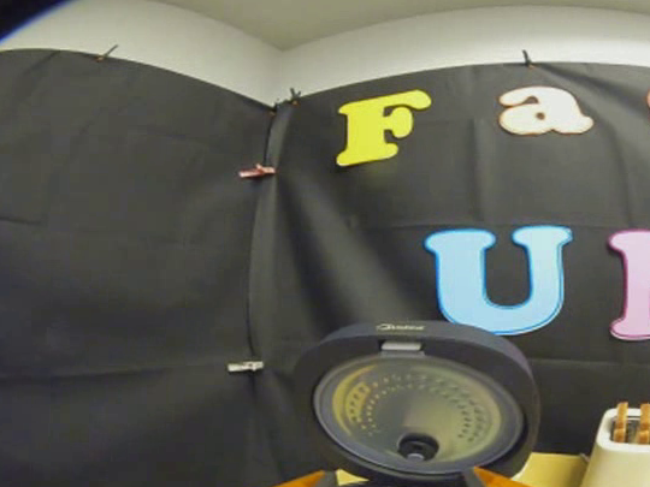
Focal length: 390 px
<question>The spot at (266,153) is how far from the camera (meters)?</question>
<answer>1.267 meters</answer>
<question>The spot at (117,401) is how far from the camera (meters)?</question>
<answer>0.792 meters</answer>
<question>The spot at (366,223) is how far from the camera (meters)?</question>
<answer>1.005 meters</answer>
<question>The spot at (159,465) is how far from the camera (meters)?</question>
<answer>0.810 meters</answer>
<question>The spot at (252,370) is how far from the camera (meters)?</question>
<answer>1.114 meters</answer>
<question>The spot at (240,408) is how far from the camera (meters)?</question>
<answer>1.051 meters</answer>
